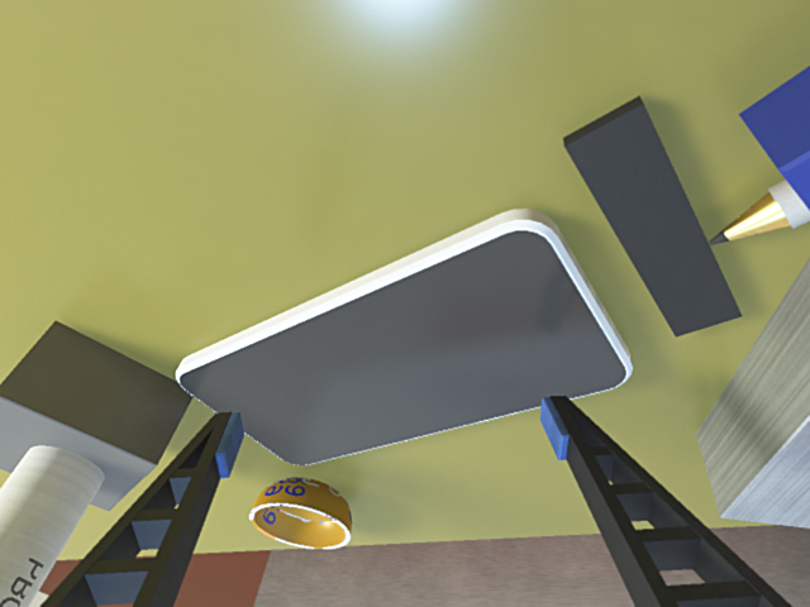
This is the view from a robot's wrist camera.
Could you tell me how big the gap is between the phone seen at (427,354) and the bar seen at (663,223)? 1.2 cm
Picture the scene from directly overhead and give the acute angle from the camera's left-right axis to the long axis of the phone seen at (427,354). 35°
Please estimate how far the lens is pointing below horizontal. 45°
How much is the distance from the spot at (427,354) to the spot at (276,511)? 16.5 cm
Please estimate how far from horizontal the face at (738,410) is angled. 90°
